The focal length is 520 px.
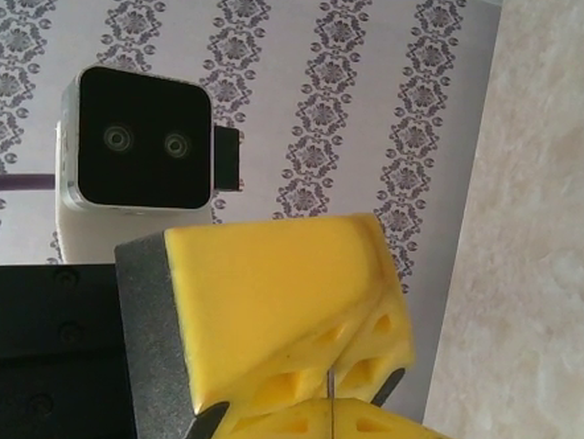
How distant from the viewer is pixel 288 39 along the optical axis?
0.716m

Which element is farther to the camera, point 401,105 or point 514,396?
point 401,105

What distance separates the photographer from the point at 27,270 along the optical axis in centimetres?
13.6

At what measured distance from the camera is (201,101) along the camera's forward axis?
17.4cm

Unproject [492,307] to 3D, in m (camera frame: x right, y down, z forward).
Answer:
(0.203, 0.089, 0.511)

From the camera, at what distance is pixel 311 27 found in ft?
2.358

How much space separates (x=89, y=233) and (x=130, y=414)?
0.058 metres

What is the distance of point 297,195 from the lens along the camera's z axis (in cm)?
70.6

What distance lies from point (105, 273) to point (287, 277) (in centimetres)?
7.4

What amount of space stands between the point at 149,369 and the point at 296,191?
60.4 centimetres

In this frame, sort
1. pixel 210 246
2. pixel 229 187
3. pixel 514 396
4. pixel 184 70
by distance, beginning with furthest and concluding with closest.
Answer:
pixel 184 70 → pixel 514 396 → pixel 229 187 → pixel 210 246

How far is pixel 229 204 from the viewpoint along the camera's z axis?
27.59 inches

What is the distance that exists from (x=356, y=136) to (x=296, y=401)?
2.094 feet

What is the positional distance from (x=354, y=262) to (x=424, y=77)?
691mm

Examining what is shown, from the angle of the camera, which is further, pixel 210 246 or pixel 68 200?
pixel 68 200

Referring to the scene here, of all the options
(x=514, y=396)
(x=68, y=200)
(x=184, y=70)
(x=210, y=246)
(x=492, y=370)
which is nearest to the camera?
(x=210, y=246)

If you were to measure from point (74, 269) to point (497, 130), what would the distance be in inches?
22.02

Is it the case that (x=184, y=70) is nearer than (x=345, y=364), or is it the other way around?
(x=345, y=364)

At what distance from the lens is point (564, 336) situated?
37.9 cm

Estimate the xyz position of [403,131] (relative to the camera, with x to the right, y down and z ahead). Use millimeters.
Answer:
(156, -122, 718)

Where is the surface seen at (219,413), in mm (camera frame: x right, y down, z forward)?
(-12, 34, 91)

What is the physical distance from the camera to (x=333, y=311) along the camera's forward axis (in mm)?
87

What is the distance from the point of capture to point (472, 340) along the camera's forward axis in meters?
0.541
